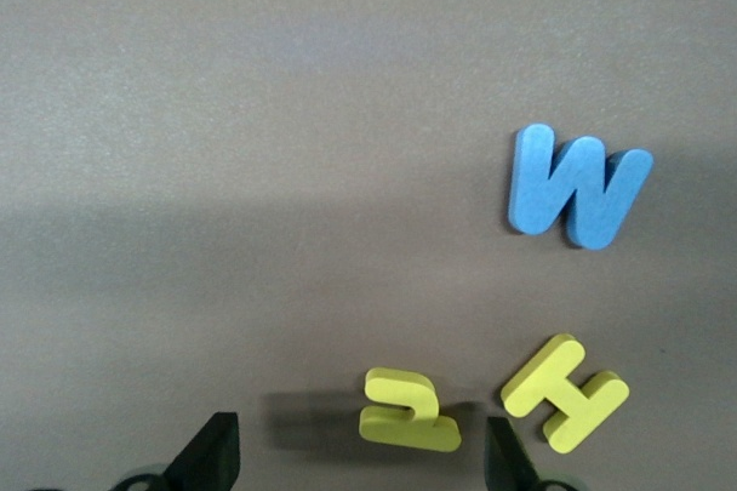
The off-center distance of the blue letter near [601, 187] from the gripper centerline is 0.07 metres to the right.
